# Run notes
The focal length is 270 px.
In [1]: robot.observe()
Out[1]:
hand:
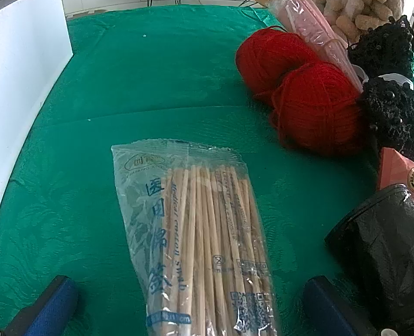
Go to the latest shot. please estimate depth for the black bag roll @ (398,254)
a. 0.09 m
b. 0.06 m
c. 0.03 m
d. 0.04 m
a.
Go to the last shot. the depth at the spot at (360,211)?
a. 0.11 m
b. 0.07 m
a.
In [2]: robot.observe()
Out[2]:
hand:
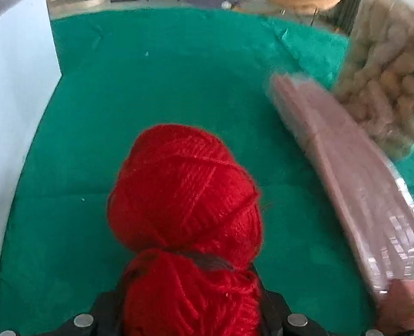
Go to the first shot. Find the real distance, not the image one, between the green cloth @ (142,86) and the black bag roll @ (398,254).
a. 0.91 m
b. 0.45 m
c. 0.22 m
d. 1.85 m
c.
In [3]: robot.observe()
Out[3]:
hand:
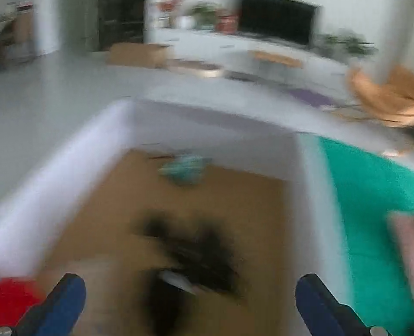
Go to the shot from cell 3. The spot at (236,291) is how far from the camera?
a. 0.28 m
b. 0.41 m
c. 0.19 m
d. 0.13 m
a.
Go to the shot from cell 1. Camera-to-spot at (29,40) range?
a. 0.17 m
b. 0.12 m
a.
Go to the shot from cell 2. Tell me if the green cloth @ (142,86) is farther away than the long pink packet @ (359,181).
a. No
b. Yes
b.
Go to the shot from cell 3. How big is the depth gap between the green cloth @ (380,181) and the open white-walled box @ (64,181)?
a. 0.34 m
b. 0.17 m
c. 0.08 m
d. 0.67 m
b.
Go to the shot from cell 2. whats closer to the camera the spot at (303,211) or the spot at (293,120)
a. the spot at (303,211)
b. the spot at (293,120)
a.
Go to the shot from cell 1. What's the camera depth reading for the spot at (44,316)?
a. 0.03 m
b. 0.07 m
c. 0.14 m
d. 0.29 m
b.
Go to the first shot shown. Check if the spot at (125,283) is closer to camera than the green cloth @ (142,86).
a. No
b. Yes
b.
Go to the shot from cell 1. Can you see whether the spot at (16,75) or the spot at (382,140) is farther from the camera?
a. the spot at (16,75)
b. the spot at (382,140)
a.
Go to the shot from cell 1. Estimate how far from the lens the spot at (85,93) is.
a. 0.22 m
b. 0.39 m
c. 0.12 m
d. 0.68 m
a.
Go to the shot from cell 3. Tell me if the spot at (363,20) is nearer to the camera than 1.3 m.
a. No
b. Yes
a.
